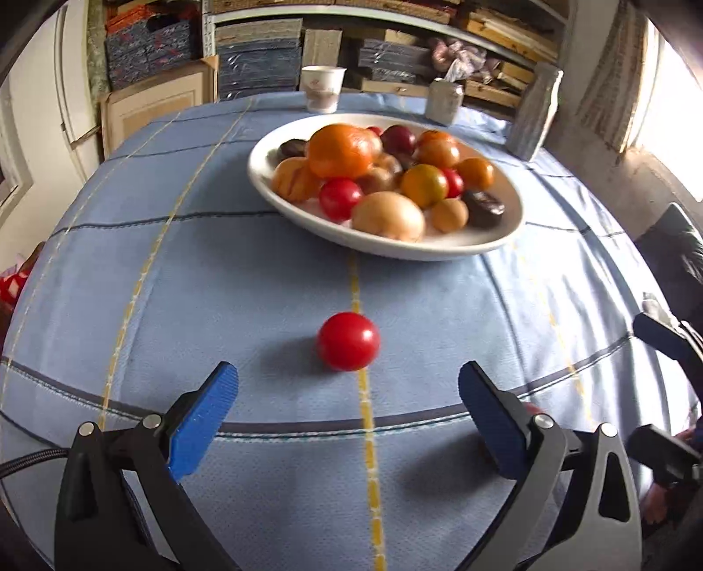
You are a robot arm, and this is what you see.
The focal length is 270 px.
1. Is the point at (400, 104) less than 67 centimeters away from where the picture was taken?
Yes.
2. Looking at this photo, what's the depth of the point at (563, 180) in cm?
36.6 centimeters.
3. depth check: the point at (201, 232) vs the point at (160, 388), which is farther
The point at (201, 232).
